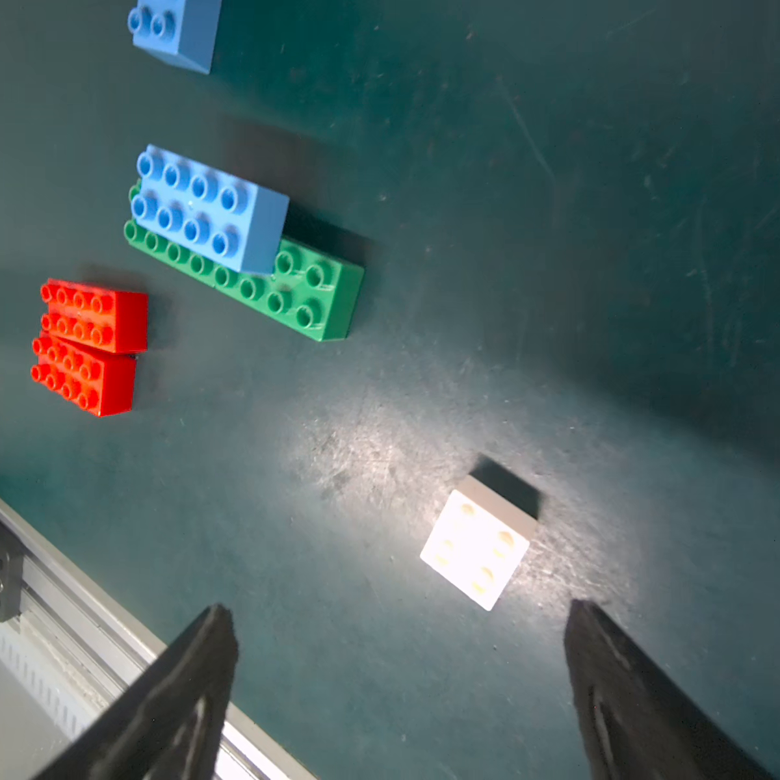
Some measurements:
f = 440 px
(1) If the image is rotated 180 degrees, which side of the white brick at x=477, y=546 does the green bricks at x=316, y=290 end up on: left or right?
Solution: Right
(2) If x increases rightward in the image, is the image x of the white brick at x=477, y=546 minus the image x of the green bricks at x=316, y=290 negative or positive?
Solution: Positive
